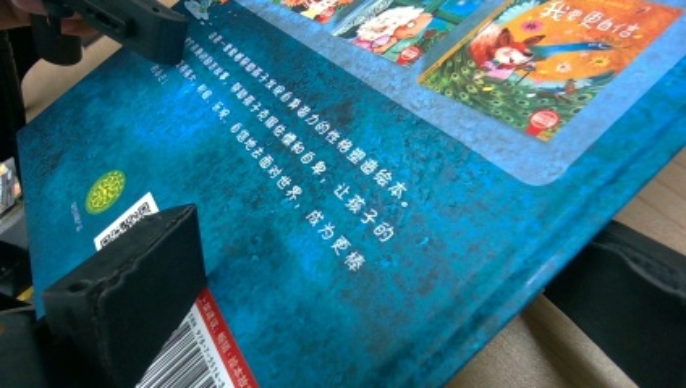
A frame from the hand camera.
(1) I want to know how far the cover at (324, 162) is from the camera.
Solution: That's 8.9 centimeters.
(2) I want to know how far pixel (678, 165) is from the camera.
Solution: That's 11.3 centimeters.
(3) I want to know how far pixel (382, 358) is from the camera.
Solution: That's 6.4 centimeters.
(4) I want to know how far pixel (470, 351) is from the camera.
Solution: That's 6.0 centimeters.
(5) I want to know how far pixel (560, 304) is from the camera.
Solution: That's 7.7 centimeters.
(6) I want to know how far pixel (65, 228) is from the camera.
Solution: That's 12.1 centimeters.
